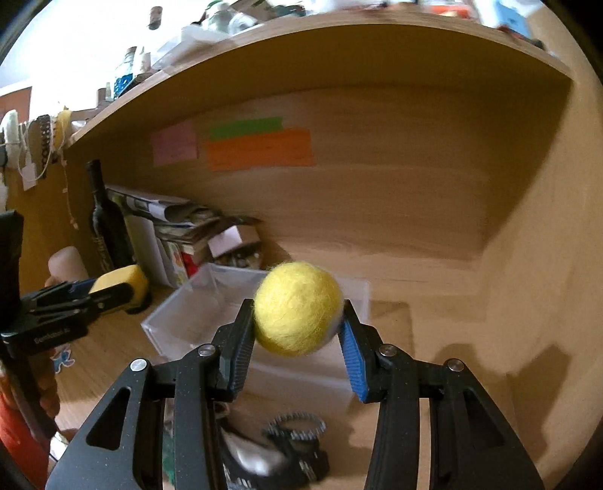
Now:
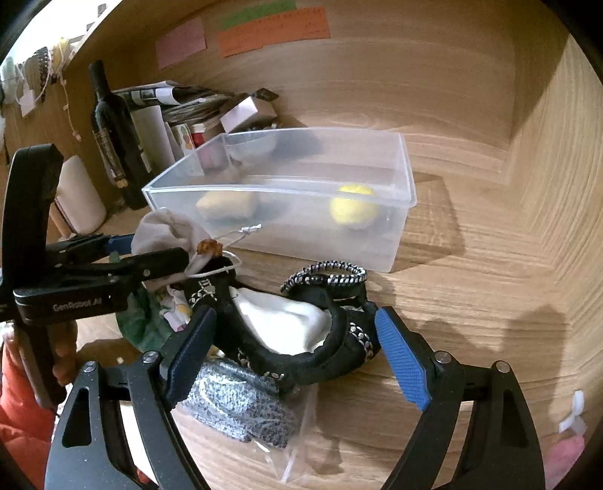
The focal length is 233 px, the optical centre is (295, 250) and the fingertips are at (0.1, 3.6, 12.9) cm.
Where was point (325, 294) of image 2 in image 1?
[288, 444]
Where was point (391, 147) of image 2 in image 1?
[357, 296]
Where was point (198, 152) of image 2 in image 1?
[188, 285]
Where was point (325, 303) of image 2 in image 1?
[287, 450]
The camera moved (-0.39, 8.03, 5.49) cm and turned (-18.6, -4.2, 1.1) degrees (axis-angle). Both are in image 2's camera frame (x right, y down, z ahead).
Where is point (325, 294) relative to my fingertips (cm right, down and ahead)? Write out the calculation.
Match in image 1: (288, 444)
Lens distortion: too large to triangulate
Depth by eye ≈ 13.9 cm
Right of the camera = (x - centre x) * depth / focal length = (325 - 295) * 13.9 / 233 = 1.8 cm
Down from the camera = (y - centre y) * depth / focal length = (294 - 250) * 13.9 / 233 = 2.6 cm
Offset = (right, down, depth) - fingertips = (1.8, 2.6, 13.9) - (0.1, 3.6, 12.9) = (1.7, -1.0, 1.0) cm
Would closing now pinch that exact spot? maybe
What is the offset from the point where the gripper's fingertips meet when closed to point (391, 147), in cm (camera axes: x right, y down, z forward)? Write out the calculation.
Match in image 1: (357, 296)
Lens distortion: too large to triangulate
Depth by eye ≈ 24.3 cm
Right of the camera ≈ 11.5 cm
Down from the camera ≈ -12.3 cm
Offset = (right, down, depth) - fingertips = (11.5, -12.3, 24.3) - (0.1, 3.6, 12.9) = (11.4, -15.9, 11.4) cm
Would closing now pinch that exact spot? no
